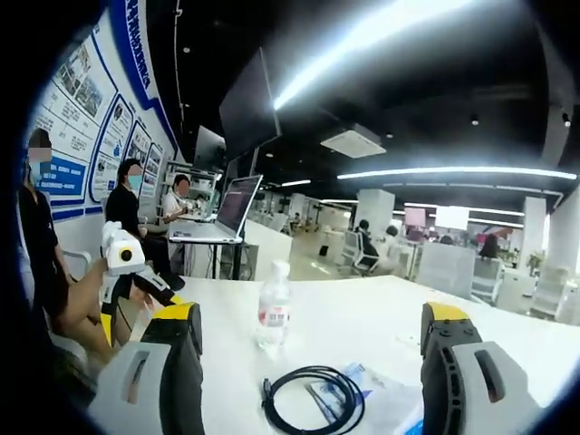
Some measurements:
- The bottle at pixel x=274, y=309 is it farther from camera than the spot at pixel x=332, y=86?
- no
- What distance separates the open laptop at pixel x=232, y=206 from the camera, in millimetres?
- ~762 millimetres
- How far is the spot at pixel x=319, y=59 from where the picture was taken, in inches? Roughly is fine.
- ~57 inches
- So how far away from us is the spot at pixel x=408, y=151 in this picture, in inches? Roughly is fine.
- ~130 inches
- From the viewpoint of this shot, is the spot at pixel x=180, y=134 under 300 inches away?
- yes
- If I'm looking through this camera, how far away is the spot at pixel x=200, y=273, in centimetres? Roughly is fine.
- ~158 centimetres
